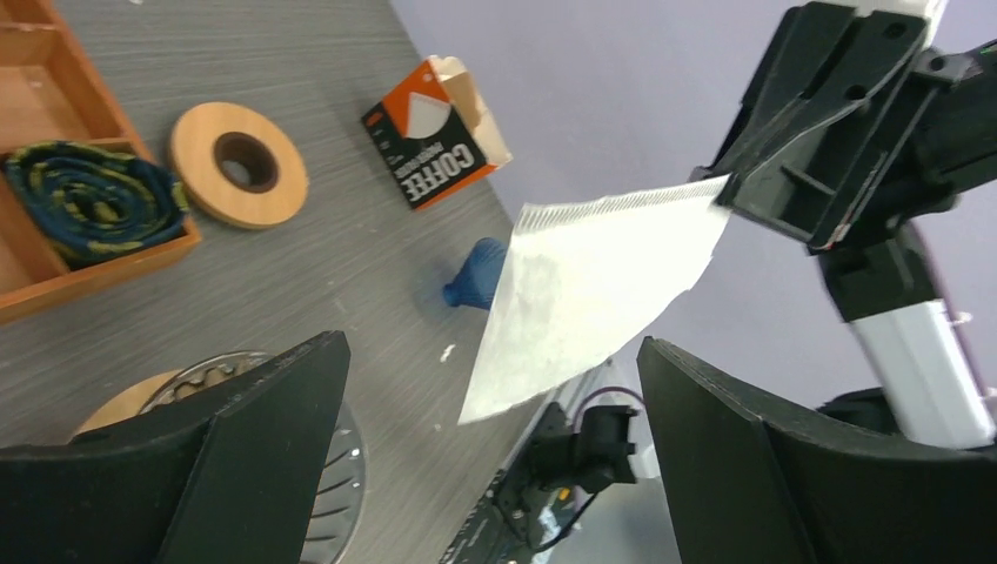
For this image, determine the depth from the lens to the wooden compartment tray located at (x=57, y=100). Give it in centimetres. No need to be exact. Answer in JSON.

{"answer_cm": 37}

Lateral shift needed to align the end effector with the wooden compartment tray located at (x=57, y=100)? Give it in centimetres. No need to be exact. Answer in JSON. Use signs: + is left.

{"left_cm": 33}

